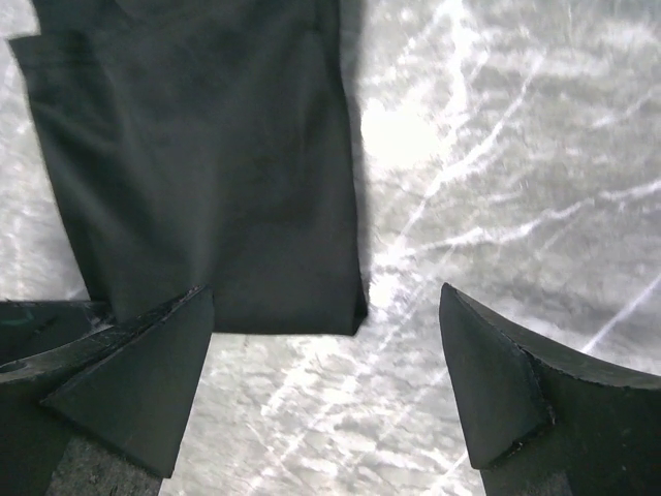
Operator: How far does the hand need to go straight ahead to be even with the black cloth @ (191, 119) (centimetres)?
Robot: In the gripper's forward direction, the gap from the tips to the black cloth @ (191, 119) measures 12.5 cm.
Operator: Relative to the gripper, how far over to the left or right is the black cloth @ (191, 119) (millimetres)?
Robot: The left/right displacement of the black cloth @ (191, 119) relative to the tool tip is 81 mm left.
